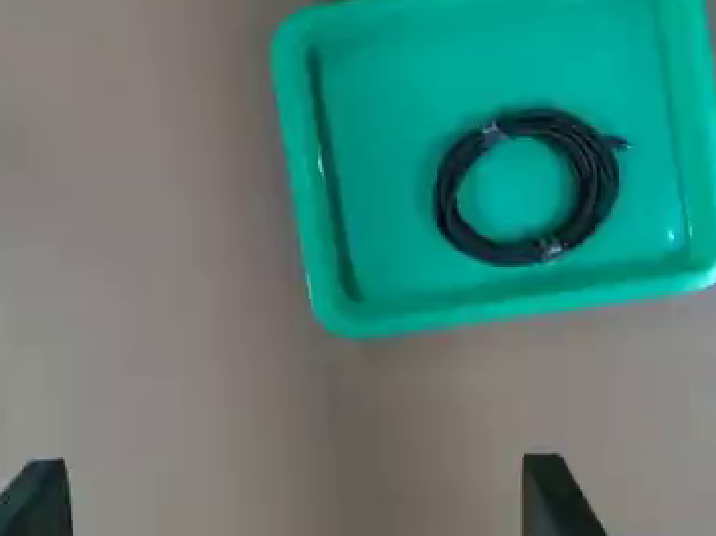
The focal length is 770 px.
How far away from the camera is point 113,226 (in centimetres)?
64.6

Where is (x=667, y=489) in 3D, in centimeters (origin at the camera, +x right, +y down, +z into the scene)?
(25.3, 18.0, 65.0)

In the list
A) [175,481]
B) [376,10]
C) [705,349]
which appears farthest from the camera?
[175,481]

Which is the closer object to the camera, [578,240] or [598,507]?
[578,240]

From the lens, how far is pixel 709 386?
24.98 inches

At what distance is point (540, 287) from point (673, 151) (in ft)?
0.500

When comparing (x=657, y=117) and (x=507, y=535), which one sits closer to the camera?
(x=657, y=117)

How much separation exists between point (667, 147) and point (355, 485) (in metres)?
0.379

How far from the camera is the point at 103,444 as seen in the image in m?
0.676

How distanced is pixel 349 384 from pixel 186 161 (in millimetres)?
231

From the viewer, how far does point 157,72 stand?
2.047ft

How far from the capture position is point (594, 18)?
59.7 centimetres

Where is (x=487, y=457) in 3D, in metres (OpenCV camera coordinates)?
(0.107, 0.156, 0.655)

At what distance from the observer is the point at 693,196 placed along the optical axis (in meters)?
0.605

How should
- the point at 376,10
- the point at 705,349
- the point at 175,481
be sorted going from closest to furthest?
the point at 376,10, the point at 705,349, the point at 175,481

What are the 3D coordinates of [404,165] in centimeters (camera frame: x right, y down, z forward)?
(3.8, -8.5, 62.4)

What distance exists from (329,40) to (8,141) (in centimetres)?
28.8

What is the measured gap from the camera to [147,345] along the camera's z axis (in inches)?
25.98

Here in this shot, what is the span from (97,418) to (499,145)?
0.413 m

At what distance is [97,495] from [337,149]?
366 millimetres

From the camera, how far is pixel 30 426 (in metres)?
0.677

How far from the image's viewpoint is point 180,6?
615 mm

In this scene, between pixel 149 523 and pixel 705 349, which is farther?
pixel 149 523
